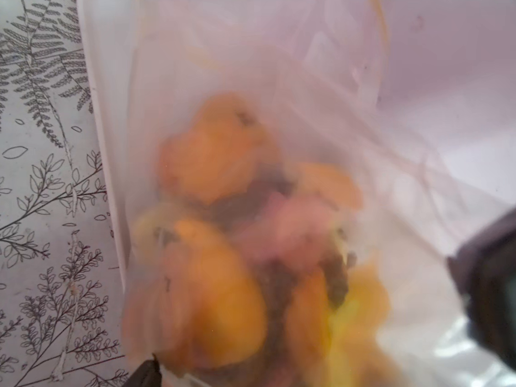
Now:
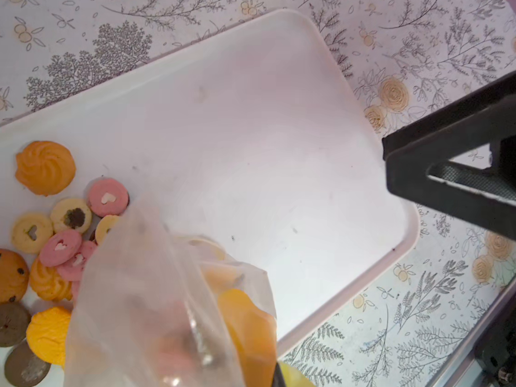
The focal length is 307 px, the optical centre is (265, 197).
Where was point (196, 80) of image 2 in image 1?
[416, 8]
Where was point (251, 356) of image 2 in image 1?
moved
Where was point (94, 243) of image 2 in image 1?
hidden
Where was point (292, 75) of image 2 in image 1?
[510, 45]
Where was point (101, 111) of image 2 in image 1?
out of view
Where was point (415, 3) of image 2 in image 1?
out of view
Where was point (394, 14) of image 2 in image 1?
out of view
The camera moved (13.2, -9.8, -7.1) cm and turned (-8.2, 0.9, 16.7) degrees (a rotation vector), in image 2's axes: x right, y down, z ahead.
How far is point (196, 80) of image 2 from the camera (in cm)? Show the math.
In image 1: (416, 8)
Lens distortion: small, but non-square pixels can throw off triangulation
Depth ≈ 29.2 cm
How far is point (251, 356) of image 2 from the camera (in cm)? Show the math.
In image 1: it moved, so can't triangulate
Depth ≈ 9.2 cm
